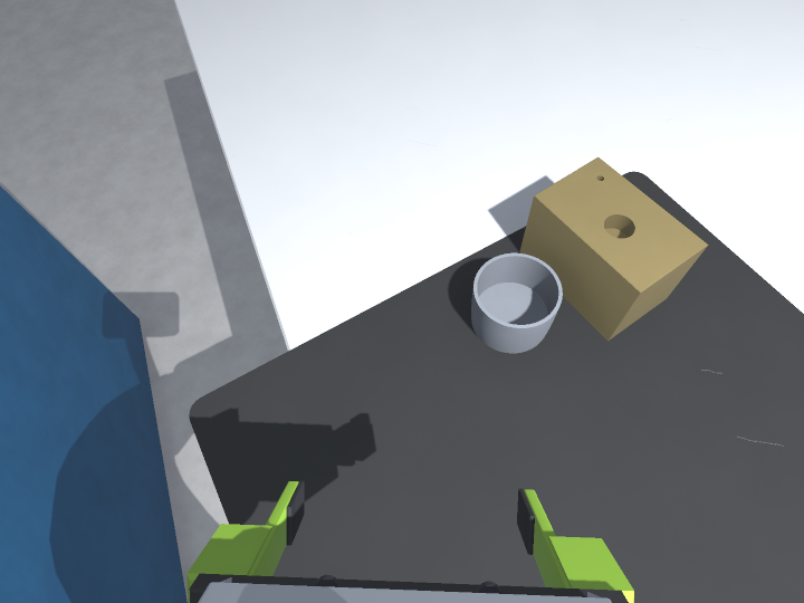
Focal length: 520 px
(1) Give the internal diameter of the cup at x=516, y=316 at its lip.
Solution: About 2 inches
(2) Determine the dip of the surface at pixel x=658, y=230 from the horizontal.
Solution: About 0 degrees
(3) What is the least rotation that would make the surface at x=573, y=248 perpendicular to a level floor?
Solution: About 0 degrees
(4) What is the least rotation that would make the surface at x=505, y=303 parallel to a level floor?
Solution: About 0 degrees
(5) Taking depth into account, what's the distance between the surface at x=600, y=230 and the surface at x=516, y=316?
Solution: About 3 inches
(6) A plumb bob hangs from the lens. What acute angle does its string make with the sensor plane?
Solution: About 60 degrees
